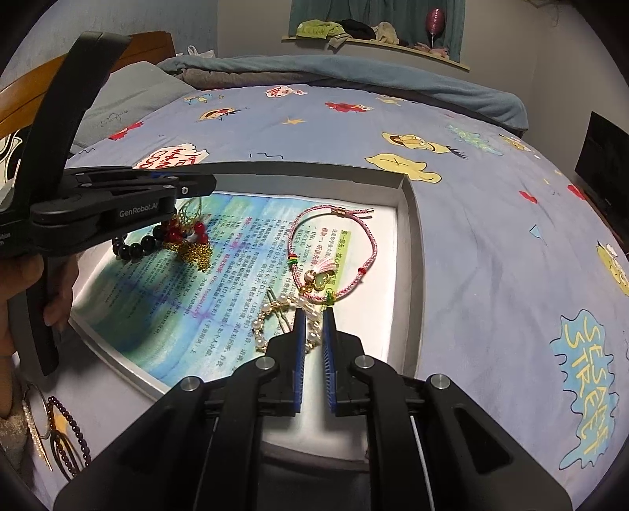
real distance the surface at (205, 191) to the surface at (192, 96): 0.852 m
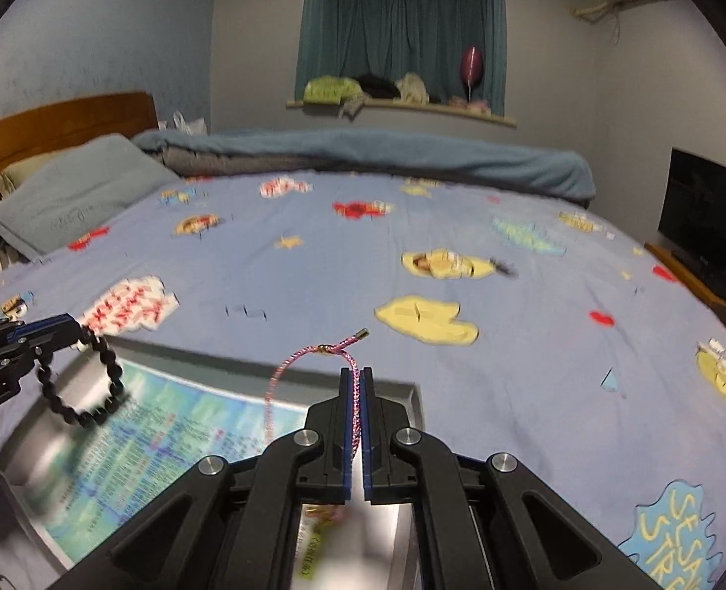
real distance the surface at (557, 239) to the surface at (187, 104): 2.274 m
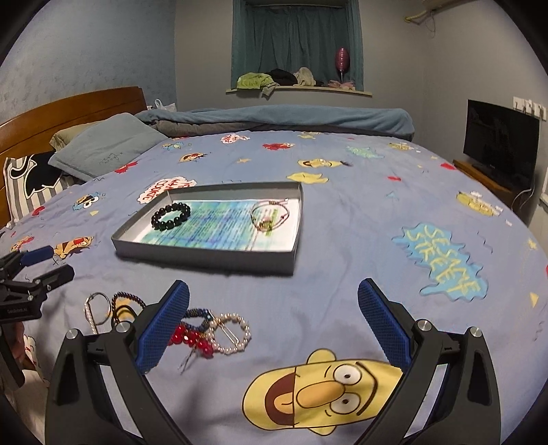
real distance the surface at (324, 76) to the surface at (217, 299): 3.019 m
